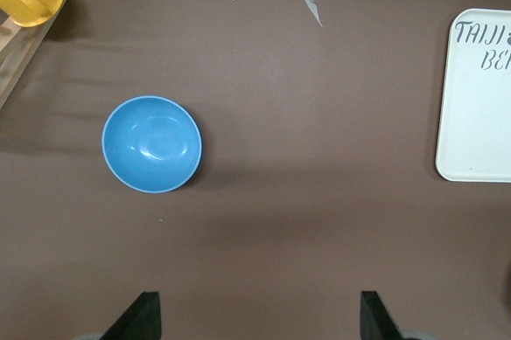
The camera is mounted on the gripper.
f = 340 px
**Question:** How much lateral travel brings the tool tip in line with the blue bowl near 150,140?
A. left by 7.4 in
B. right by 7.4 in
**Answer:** A

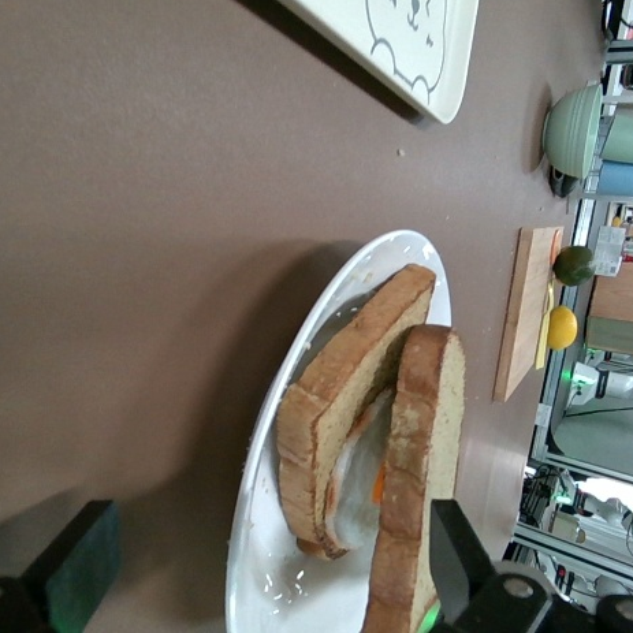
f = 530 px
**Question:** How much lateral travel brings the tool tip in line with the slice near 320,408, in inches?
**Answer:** right by 0.6 in

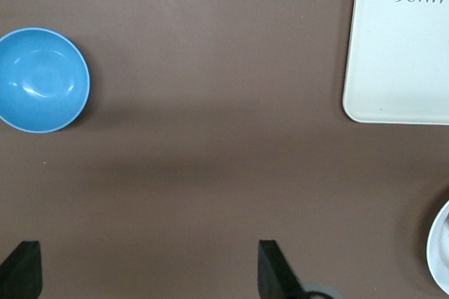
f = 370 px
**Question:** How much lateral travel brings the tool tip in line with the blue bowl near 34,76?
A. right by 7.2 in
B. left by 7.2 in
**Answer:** B

